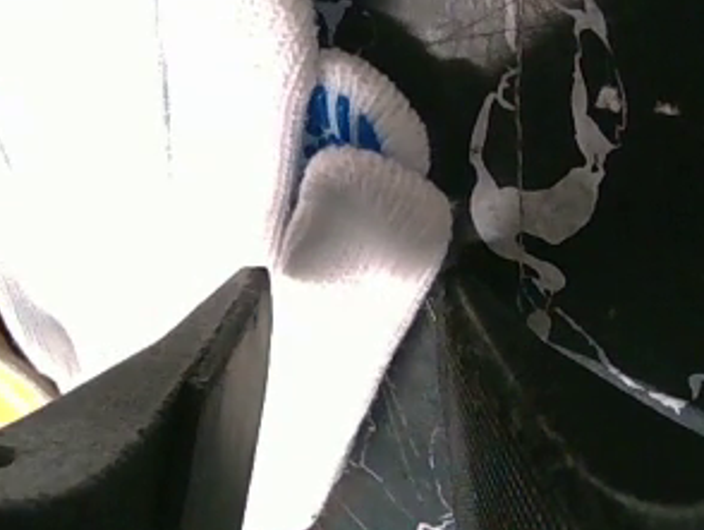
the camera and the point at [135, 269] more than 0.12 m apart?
Yes.
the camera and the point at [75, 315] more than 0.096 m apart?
Yes.
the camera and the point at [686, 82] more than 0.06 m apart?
Yes.
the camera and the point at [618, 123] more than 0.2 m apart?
No.
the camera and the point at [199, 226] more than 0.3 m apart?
No.
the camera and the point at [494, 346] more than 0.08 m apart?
Yes.
